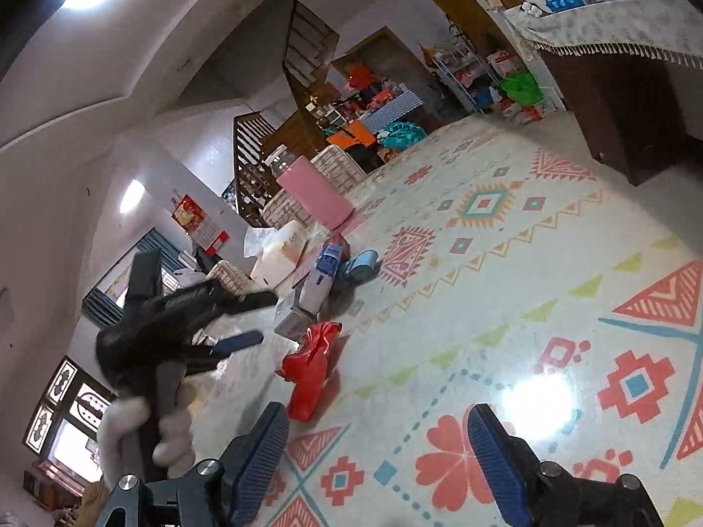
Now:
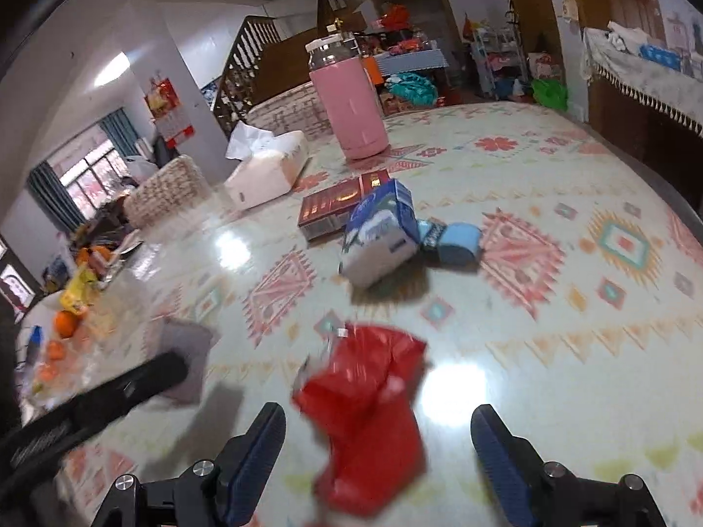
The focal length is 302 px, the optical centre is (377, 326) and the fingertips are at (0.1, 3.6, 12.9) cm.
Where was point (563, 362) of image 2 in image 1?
[416, 304]
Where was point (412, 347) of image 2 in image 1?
[330, 328]
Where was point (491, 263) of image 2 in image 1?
[388, 266]
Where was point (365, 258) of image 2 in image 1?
[306, 295]
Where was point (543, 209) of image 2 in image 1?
[430, 212]
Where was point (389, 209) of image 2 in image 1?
[318, 261]
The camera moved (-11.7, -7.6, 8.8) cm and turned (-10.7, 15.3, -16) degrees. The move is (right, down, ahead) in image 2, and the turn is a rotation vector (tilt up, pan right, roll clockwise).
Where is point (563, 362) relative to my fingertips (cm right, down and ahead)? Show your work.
Same point in image 1: (416, 304)
Lens distortion: too large to triangulate
Depth ≈ 13.3 cm
Right of the camera ≈ 9.5 cm
Down from the camera ≈ 1.8 cm
From the fingertips = (right, down, depth) − fingertips = (9.5, 1.8, 13.3) − (0.1, 3.6, 12.9) = (9.4, -1.8, 0.4) cm
Is that point where the fingertips would close? no
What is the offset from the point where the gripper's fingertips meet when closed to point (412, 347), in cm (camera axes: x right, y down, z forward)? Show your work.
Same point in image 1: (330, 328)
Lens distortion: small
Corrected for the turn = (330, 328) rotated by (10.7, -15.3, 16) degrees = (250, 243)
Shift in x = 250 − 412 = -162 px
Pixels from centre = 250 − 377 = -127 px
Depth = (focal length × move right − pixels from centre × move ahead) / shift = (302 × (-11.7) − (-127) × 8.8) / (-162) = (-3533.4 − (-1117.6)) / (-162) = -2415.8 / (-162) = 14.9 cm
Right of the camera = (x − centre x) × depth / focal length = (412 − 377) × 14.9 / 302 = 1.7 cm
Down from the camera = (y − centre y) × depth / focal length = (347 − 326) × 14.9 / 302 = 1.0 cm
From the fingertips = (right, down, depth) − fingertips = (1.7, 1.0, 14.9) − (0.1, 3.6, 12.9) = (1.6, -2.6, 2.0) cm
Is that point where the fingertips would close? no
